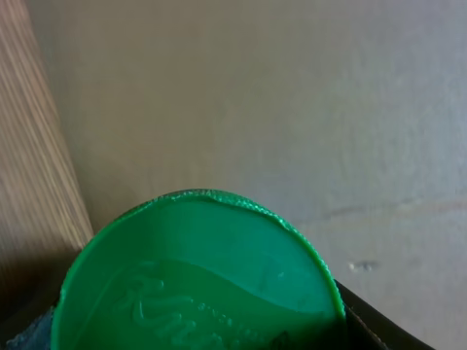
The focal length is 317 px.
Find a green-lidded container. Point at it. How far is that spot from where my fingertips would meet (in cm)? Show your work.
Where the fingertips would meet: at (203, 289), depth ≈ 9.5 cm
Green-lidded container: at (197, 277), depth ≈ 7.1 cm
Ahead = object depth − fingertip depth = 7.1 − 9.5 = -2.4 cm
Right of the fingertips ≈ -0.1 cm
Down from the fingertips ≈ -1.2 cm
Total distance = √(ahead² + right² + down²) = √((-2.4)² + (-0.1)² + (-1.2)²) = 2.7 cm
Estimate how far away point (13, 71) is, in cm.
25.7
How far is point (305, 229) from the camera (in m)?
0.248
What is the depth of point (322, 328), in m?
0.072
